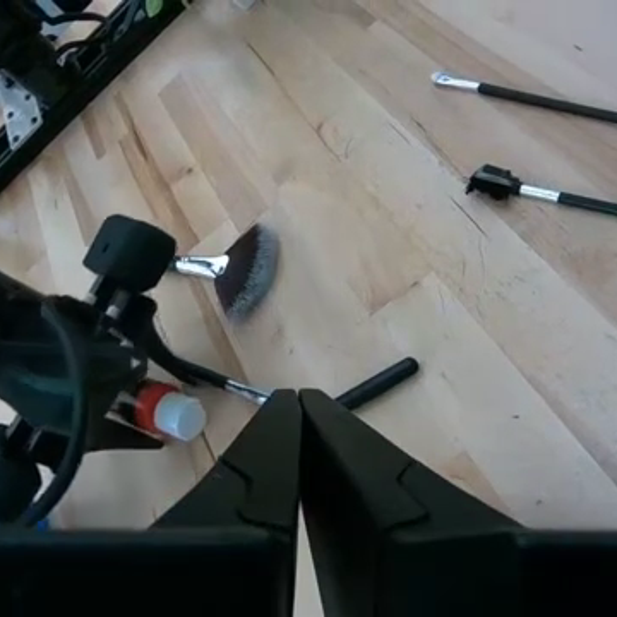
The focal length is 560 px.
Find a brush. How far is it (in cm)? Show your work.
Pixel: (240, 271)
Endpoints: (215, 284), (265, 228)
Size in the image = √((265 − 215)² + (284 − 228)²) = 75 px
Real size ≈ 5.3 cm
Distance = focal length × real size / size in the image = 560 × 5.3 / 75 = 39.6 cm
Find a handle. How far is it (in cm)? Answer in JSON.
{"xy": [492, 91], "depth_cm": 33.7}
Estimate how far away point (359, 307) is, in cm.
33.6
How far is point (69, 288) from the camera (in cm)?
49.9
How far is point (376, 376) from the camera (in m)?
0.307
